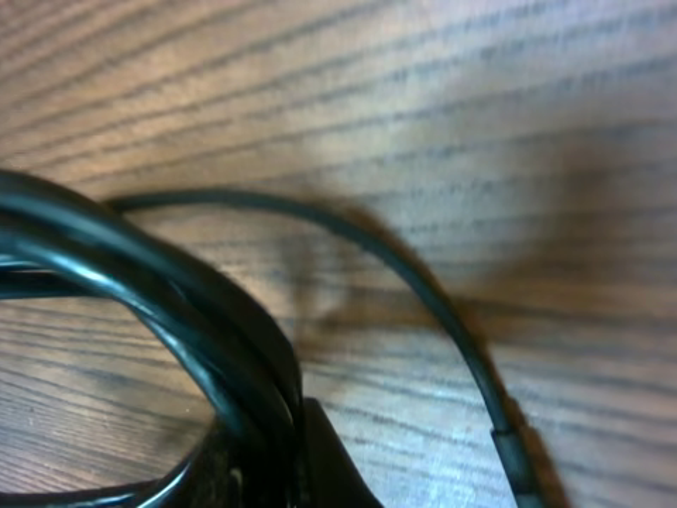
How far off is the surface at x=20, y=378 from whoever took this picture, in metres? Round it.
about 0.17 m
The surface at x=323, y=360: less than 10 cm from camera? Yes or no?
no
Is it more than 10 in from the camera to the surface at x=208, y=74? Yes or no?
no
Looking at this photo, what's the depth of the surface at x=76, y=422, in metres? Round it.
about 0.16 m
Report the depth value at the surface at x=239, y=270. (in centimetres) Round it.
about 13 cm
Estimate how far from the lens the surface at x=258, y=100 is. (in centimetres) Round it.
about 12 cm
